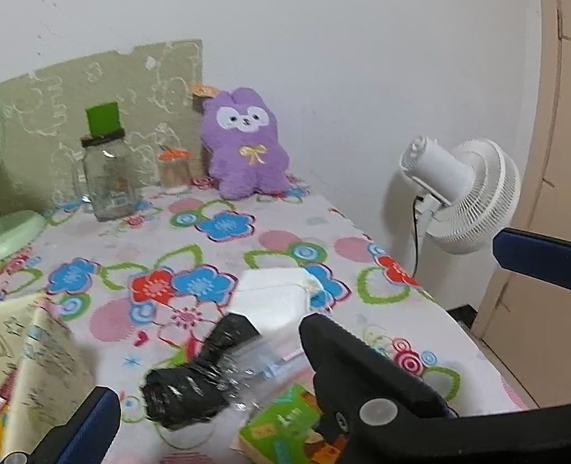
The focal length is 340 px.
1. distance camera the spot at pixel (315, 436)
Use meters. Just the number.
0.168
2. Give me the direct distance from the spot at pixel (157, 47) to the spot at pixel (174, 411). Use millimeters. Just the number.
598
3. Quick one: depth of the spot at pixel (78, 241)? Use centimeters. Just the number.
43.9
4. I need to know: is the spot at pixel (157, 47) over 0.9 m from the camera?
nope
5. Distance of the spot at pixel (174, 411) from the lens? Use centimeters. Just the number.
18.3
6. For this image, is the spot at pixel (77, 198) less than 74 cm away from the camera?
yep
